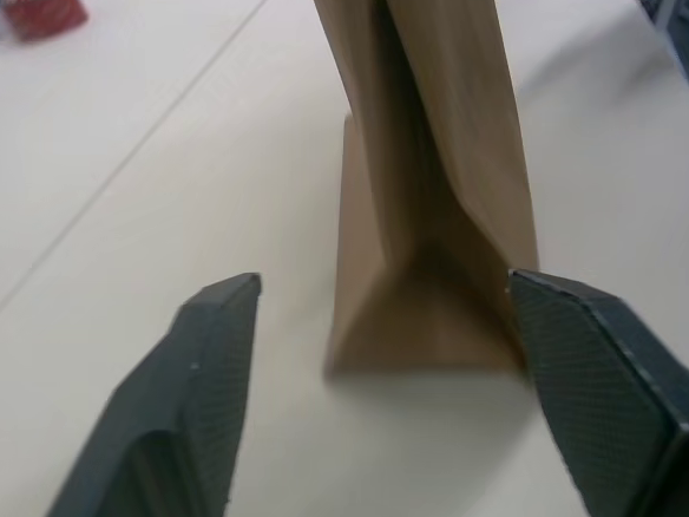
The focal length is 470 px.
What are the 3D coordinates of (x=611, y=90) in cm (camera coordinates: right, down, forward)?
(19.7, -12.5, 34.4)

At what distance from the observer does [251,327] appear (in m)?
0.095

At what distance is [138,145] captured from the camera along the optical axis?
391mm

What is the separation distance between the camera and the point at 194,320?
0.073 m

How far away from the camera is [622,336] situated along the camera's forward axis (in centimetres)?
6.7

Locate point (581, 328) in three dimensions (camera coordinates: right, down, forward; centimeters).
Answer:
(3.7, 1.1, 7.3)

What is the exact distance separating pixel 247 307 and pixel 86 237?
0.898 feet

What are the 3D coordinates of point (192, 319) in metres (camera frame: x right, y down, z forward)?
(-0.024, 0.010, 0.074)

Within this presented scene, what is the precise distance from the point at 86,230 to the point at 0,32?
0.542 m

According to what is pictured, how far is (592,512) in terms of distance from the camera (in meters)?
0.072

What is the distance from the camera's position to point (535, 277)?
3.64 inches

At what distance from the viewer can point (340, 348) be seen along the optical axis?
203mm

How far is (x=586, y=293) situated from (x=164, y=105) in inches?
17.54

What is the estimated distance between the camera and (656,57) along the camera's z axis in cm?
36.7

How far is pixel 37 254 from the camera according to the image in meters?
0.310

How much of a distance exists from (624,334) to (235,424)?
61 millimetres
